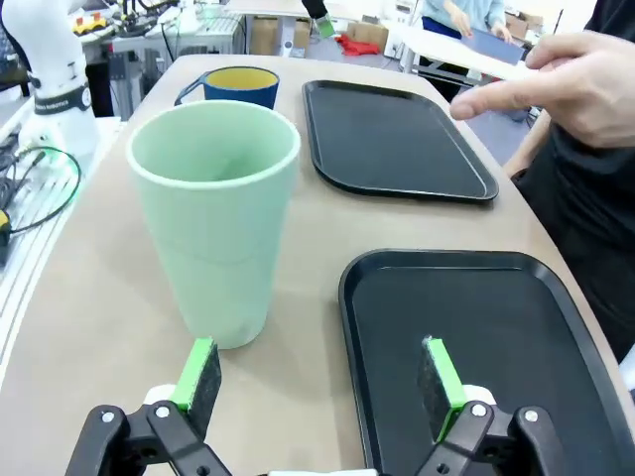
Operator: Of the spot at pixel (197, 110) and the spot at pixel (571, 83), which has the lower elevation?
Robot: the spot at pixel (197, 110)
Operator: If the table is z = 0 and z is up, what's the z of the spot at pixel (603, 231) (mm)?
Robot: 53 mm
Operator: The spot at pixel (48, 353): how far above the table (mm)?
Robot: 0 mm
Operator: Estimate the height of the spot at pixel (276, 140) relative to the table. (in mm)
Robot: 147 mm
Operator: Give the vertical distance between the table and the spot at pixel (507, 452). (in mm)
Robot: 158 mm
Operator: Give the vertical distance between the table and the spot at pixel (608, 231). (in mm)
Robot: 60 mm
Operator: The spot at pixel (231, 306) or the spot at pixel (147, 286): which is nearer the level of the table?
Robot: the spot at pixel (147, 286)
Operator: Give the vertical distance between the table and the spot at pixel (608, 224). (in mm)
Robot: 67 mm
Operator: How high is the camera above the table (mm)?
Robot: 249 mm
